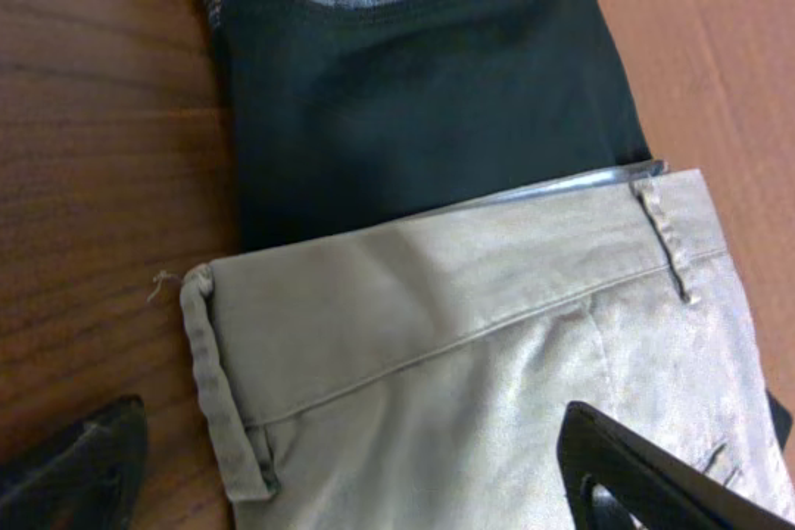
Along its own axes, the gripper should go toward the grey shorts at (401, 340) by 0.012 meters to the right and 0.005 meters up.
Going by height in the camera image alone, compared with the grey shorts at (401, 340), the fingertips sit lower.
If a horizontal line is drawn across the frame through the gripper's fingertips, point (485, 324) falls above it.
